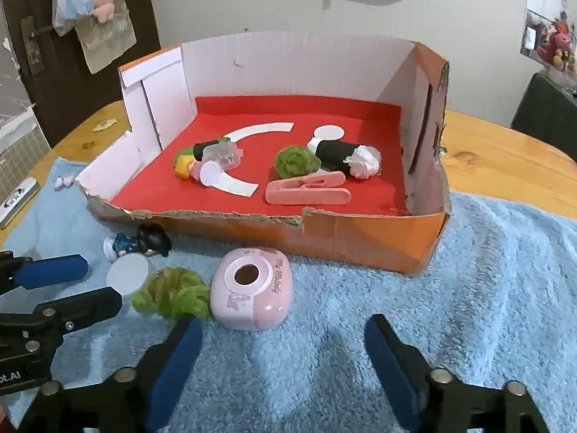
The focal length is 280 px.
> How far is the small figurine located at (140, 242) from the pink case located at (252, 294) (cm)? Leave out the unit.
9.7
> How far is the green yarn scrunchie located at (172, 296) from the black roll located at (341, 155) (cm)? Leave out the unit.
16.4
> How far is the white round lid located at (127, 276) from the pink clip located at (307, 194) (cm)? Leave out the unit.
13.7
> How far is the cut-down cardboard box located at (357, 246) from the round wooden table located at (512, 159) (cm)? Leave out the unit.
29.6
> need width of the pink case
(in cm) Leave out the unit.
4.4
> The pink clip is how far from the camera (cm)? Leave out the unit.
19.6
